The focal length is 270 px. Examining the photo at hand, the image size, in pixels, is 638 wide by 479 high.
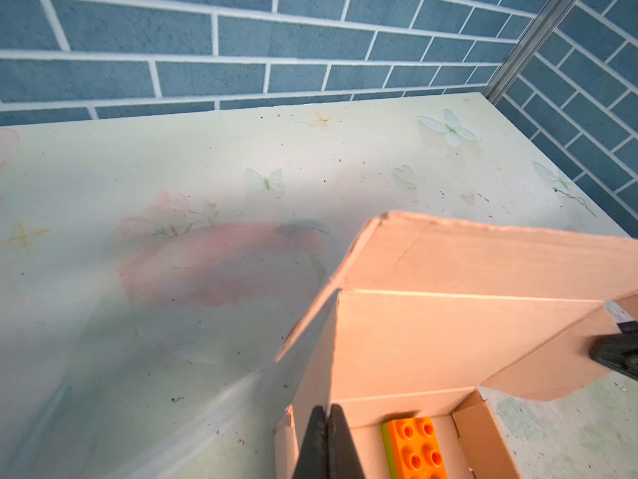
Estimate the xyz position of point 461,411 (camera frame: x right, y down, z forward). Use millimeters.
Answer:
(111, 125, 197)

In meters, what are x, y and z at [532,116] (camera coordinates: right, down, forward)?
(0.487, -0.259, 0.624)

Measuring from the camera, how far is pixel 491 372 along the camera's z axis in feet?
0.546

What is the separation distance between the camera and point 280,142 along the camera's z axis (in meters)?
0.342

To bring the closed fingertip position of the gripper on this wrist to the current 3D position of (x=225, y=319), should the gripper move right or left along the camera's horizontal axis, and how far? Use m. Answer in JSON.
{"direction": "left", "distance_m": 0.075}

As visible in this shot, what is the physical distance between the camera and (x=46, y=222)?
21.6 cm

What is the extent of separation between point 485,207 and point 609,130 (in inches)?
14.97

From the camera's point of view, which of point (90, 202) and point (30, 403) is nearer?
point (30, 403)

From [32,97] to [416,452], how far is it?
420 mm

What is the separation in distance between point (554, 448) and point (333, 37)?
0.478m

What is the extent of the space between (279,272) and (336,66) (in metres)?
0.303

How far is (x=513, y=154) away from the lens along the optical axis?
0.514 metres

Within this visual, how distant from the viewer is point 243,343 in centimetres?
20.3

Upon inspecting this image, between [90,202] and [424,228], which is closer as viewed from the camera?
[424,228]

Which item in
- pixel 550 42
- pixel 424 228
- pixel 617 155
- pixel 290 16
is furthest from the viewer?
pixel 550 42

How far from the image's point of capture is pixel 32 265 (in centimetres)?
19.6

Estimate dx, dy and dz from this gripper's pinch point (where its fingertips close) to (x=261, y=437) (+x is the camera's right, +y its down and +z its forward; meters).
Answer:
(-0.040, 0.067, 0.083)

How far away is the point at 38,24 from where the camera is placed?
23.0cm

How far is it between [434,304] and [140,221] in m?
0.242

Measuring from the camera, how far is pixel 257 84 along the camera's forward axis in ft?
1.174

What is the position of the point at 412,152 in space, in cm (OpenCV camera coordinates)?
(14.2, -12.1, 41.5)

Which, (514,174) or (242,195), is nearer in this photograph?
(242,195)

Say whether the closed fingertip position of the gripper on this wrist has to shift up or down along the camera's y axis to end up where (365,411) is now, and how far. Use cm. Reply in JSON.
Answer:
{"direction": "down", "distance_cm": 5.0}

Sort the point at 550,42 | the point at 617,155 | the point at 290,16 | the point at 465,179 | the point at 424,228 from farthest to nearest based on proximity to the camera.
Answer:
the point at 550,42
the point at 617,155
the point at 465,179
the point at 290,16
the point at 424,228

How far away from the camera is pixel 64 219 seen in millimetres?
221

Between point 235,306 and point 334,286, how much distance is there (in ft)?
0.512

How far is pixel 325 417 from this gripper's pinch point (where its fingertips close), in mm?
15
